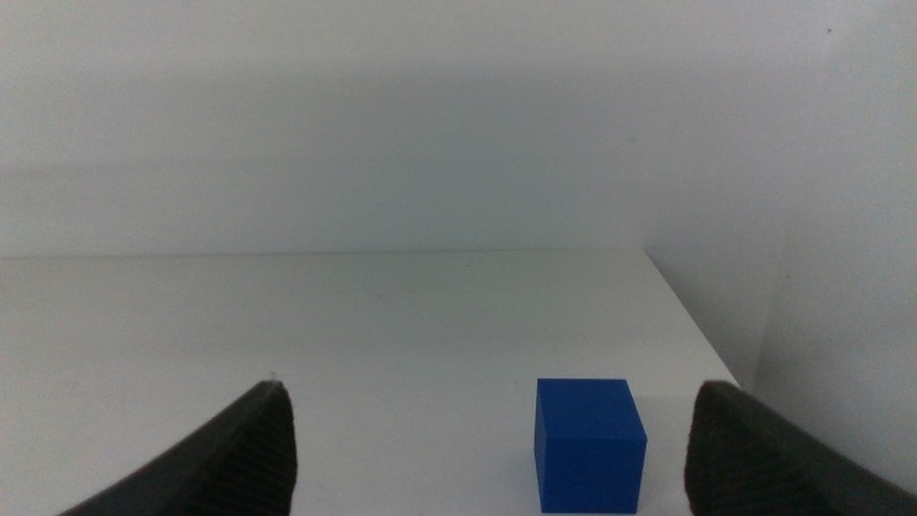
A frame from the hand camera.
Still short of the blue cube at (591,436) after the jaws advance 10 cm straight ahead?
yes

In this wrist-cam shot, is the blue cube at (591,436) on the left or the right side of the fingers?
right

